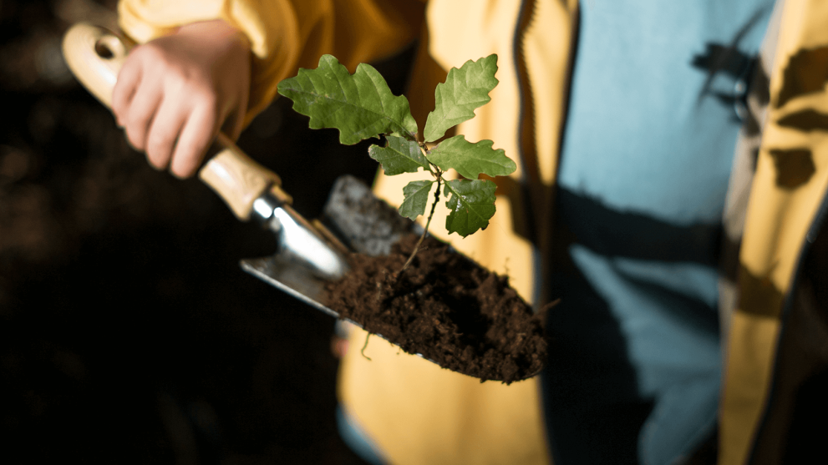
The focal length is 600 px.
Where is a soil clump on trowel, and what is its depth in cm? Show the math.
Position in the image: (431, 297)
Edges: (325, 213), (540, 370)
Span in pixels = √((540 − 325)² + (370 − 213)²) = 266 px
Actual span ≈ 13.8 cm
Distance = focal length × actual span / span in pixels = 600 × 13.8 / 266 = 31.1 cm
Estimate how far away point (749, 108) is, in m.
0.421
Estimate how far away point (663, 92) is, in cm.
41.3
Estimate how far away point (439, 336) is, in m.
0.300
